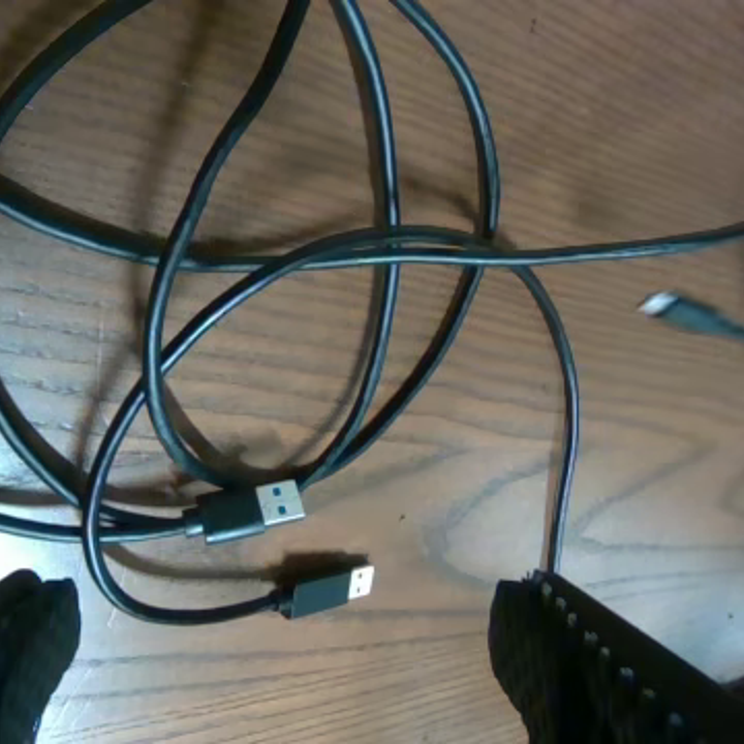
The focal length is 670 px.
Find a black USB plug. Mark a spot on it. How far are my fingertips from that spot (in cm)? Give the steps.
Where the fingertips would meet: at (279, 610), depth ≈ 9.5 cm
Black USB plug: at (236, 513), depth ≈ 19.5 cm
Forward = object depth - fingertip depth = 19.5 - 9.5 = 10.0 cm
Right of the fingertips ≈ -1.3 cm
Down from the fingertips ≈ 0.7 cm
Straight-line distance = √(forward² + right² + down²) = √(10.0² + (-1.3)² + 0.7²) = 10.1 cm
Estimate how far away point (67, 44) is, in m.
0.141
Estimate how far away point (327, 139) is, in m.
0.184
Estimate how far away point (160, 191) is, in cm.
16.7
